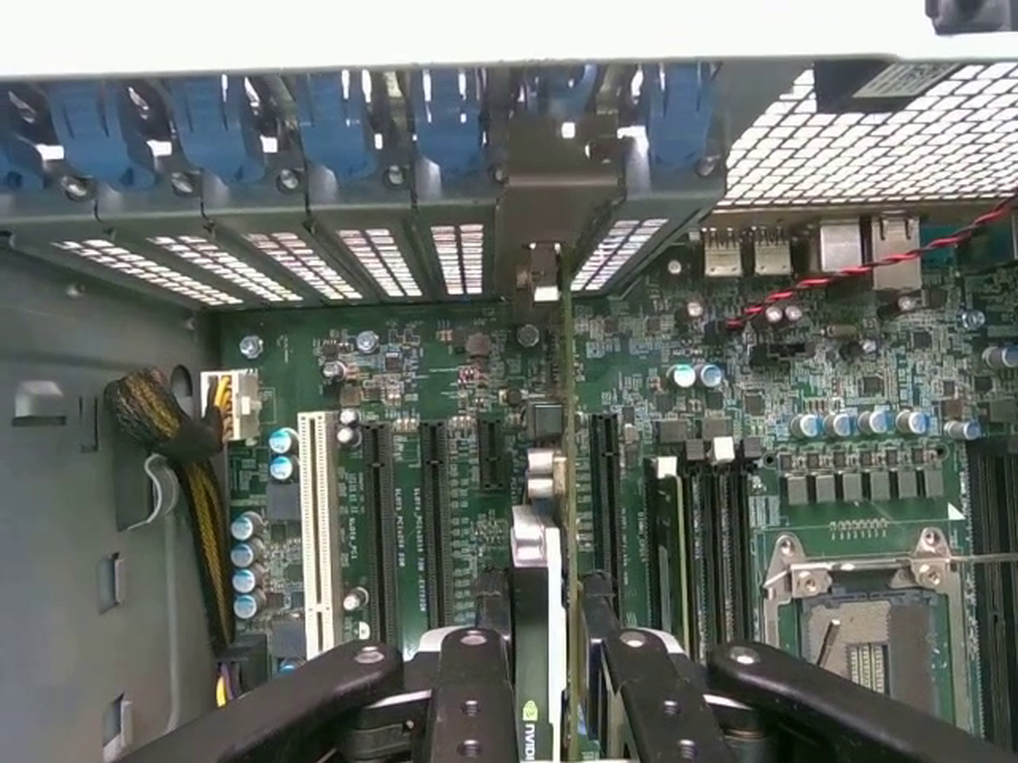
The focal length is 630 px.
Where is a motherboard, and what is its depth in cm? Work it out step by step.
Pixel: (789, 476)
Edges: (229, 479), (1001, 479)
Apparent size = 1001 - 229 = 772 px
Real size ≈ 28.5 cm
Distance from the camera = focal length · real size / apparent size = 630 · 28.5 / 772 = 23.3 cm
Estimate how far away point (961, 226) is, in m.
0.223
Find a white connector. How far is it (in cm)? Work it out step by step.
Pixel: (242, 412)
Edges: (230, 371), (230, 441)
Apparent size = 441 - 371 = 70 px
Real size ≈ 2.3 cm
Distance from the camera = focal length · real size / apparent size = 630 · 2.3 / 70 = 20.7 cm
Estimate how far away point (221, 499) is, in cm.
21.6
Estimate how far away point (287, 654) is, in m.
0.218
